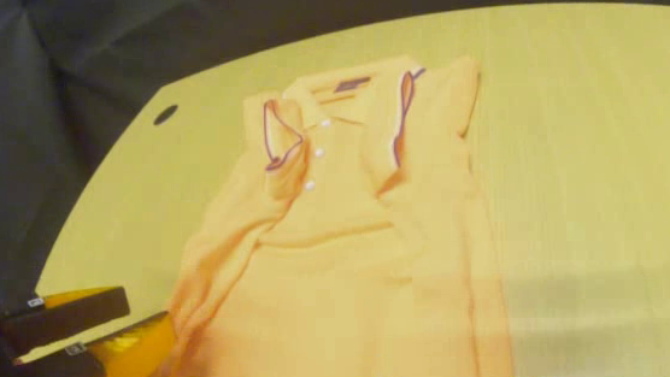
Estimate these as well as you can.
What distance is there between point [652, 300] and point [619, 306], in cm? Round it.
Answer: 2
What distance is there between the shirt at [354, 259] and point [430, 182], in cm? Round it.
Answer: 9
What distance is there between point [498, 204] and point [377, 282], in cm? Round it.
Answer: 11
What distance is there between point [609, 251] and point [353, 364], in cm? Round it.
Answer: 18
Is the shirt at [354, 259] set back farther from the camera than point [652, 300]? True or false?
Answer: True.
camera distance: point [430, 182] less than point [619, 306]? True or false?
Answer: False.
